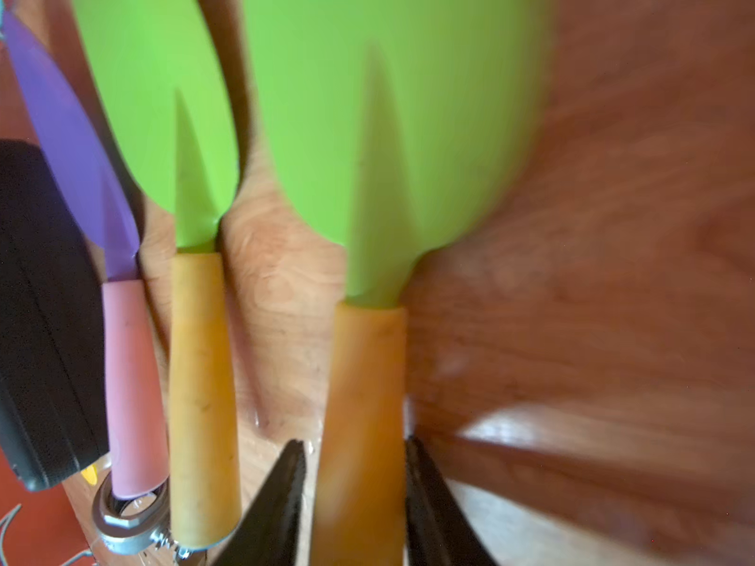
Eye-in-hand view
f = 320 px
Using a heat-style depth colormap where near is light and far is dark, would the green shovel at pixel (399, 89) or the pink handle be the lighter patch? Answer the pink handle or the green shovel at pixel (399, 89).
the green shovel
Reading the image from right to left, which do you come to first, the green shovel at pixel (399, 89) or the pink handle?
the green shovel
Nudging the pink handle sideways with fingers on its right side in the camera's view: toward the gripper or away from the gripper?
away from the gripper
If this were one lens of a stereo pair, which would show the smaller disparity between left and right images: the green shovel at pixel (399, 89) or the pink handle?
the pink handle
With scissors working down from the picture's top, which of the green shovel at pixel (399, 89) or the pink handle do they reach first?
the green shovel
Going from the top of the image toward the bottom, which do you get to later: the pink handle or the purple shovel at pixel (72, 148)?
the pink handle
